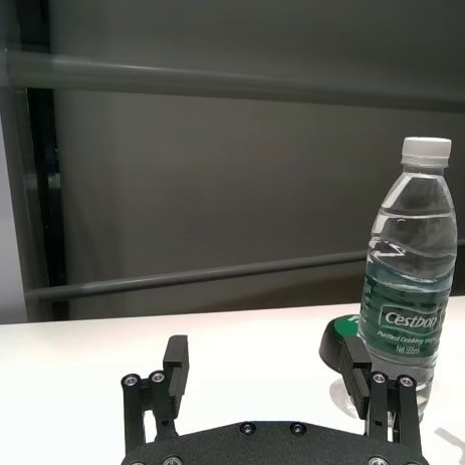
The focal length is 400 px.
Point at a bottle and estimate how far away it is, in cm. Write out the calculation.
Position in the image: (414, 233)
Endpoints: (367, 268), (451, 282)
Size in pixels = √((451 − 367)² + (282 − 268)²) = 85 px
Actual size ≈ 6.0 cm
Depth = focal length × actual size / size in pixels = 400 × 6.0 / 85 = 28.2 cm
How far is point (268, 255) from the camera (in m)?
1.014
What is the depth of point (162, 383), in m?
0.143
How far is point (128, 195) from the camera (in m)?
0.847
